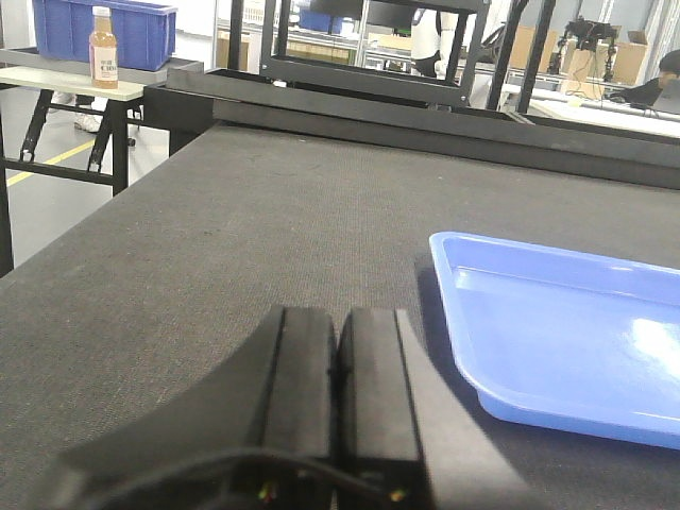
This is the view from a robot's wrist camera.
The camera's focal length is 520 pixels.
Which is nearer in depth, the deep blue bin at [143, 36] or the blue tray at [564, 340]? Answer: The blue tray
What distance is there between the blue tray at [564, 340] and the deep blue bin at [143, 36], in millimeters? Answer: About 1422 millimeters
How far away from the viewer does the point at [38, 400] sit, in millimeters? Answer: About 298 millimeters
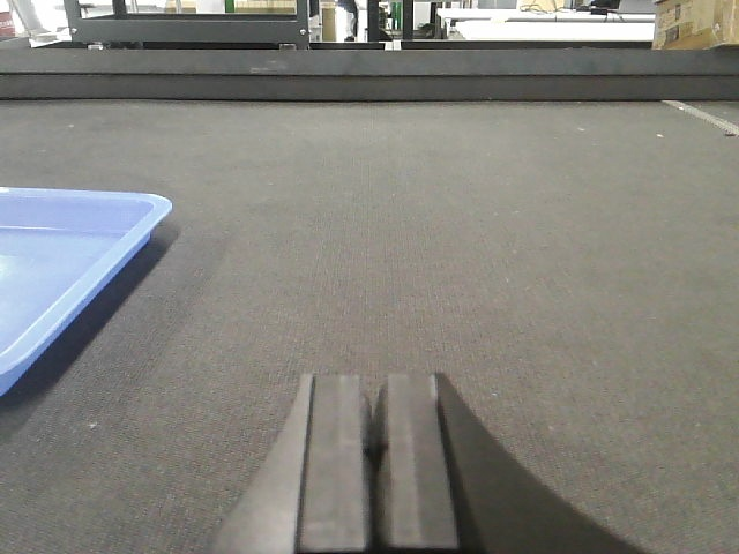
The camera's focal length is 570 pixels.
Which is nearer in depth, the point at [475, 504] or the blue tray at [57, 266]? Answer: The point at [475, 504]
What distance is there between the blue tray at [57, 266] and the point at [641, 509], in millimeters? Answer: About 419 millimeters
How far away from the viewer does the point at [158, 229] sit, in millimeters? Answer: About 505 millimeters
